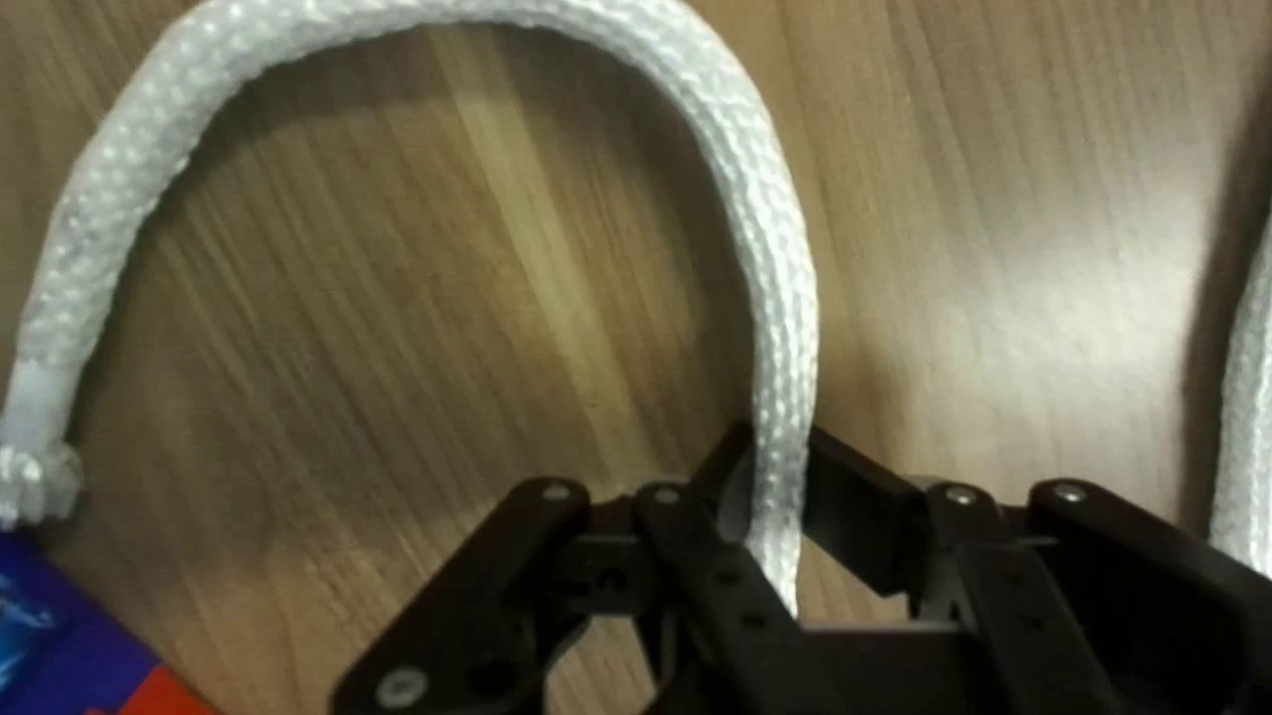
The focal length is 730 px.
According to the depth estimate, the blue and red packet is 15.5 centimetres from the camera.
